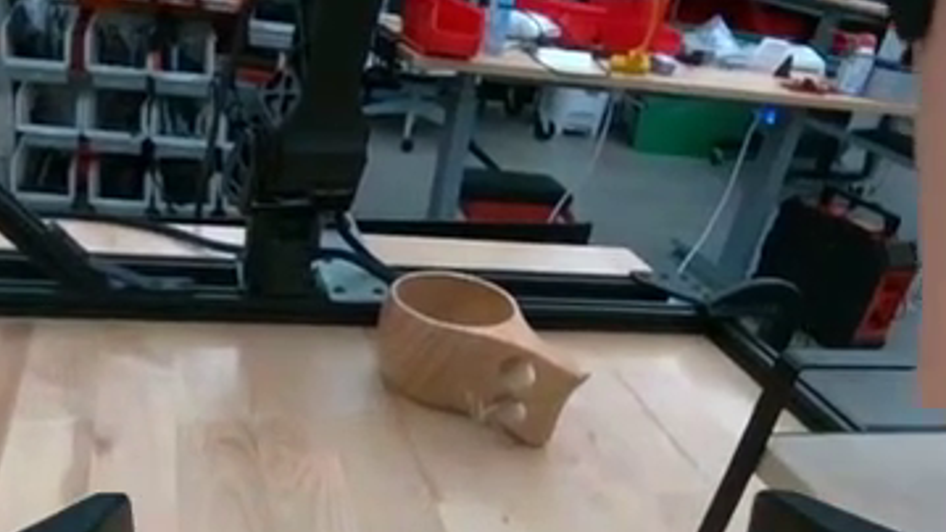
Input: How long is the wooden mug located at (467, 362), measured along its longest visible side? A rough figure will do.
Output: 13 centimetres
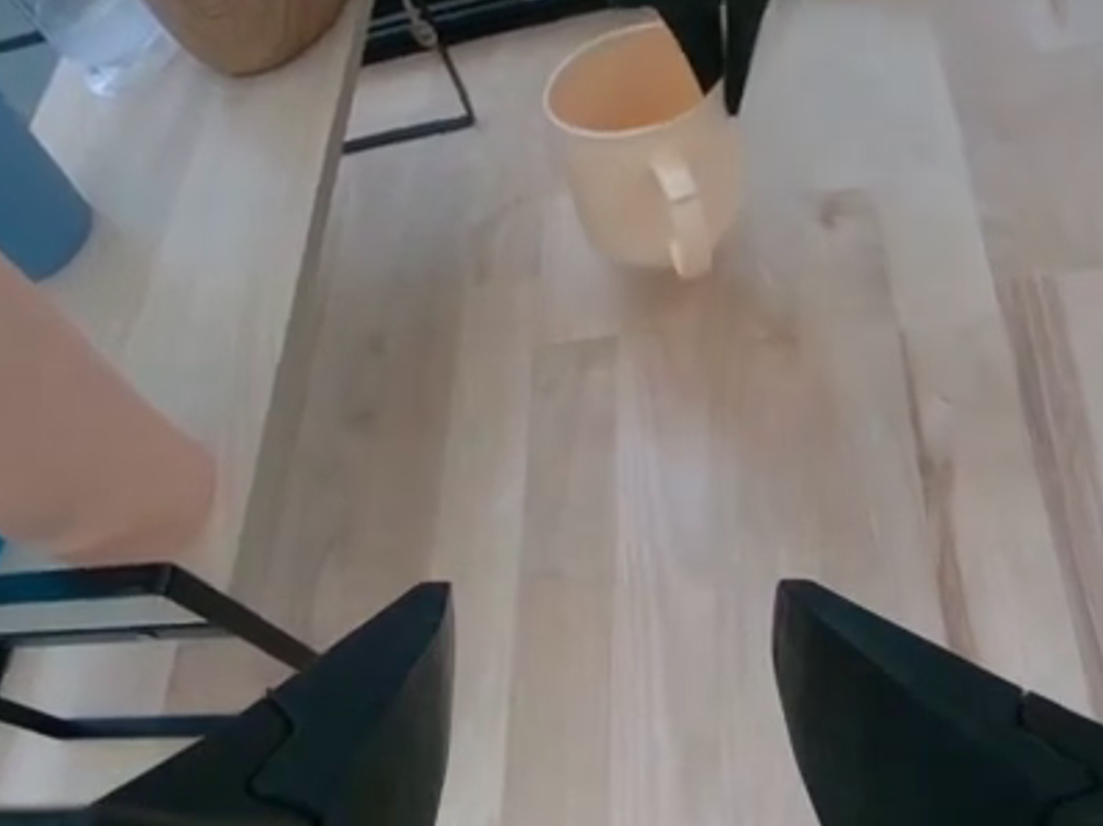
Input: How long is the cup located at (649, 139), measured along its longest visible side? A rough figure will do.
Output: 13 centimetres
